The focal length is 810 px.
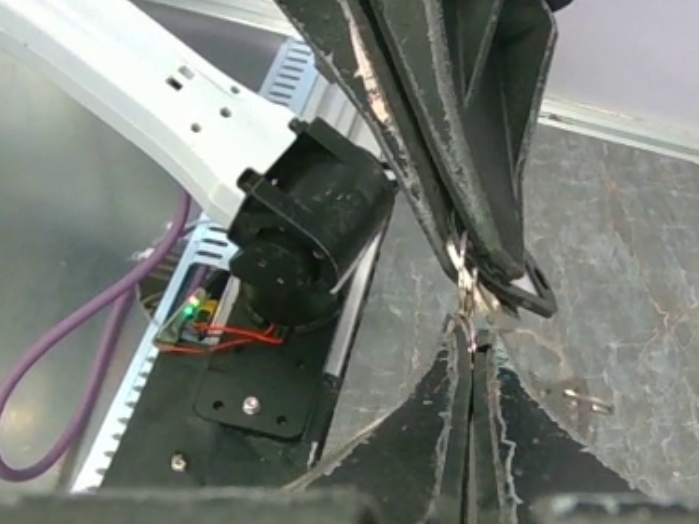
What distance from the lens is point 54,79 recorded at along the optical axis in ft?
1.484

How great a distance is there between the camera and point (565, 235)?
61.2cm

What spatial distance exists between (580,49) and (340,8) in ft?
1.915

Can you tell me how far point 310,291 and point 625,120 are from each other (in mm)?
382

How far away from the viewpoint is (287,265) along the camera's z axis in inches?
17.60

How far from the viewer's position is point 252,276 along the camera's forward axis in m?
0.474

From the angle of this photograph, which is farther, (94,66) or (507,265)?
(94,66)

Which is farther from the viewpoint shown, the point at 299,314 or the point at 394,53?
the point at 299,314

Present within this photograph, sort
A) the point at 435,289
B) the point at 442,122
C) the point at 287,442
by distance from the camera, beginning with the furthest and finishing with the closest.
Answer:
the point at 435,289 > the point at 287,442 > the point at 442,122

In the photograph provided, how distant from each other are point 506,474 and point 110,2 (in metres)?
0.422

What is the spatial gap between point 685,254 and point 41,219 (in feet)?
1.555

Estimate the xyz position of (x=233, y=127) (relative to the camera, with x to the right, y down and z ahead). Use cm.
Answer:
(-5.9, -7.2, 44.6)

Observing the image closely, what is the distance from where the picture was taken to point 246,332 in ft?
1.758

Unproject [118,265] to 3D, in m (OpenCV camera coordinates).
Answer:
(-0.152, 0.002, 0.577)

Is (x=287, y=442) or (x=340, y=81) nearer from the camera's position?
(x=340, y=81)

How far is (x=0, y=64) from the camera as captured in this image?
0.672 m

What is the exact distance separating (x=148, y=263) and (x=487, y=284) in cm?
42.4

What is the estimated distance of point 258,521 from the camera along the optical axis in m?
0.034

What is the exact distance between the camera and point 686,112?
0.718m

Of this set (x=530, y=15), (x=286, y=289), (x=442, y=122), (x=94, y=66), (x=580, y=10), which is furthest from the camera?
(x=580, y=10)

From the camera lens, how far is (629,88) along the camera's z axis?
2.347ft

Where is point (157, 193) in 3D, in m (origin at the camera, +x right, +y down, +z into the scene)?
(-0.135, -0.050, 0.611)

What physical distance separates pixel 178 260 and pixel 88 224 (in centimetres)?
6.7
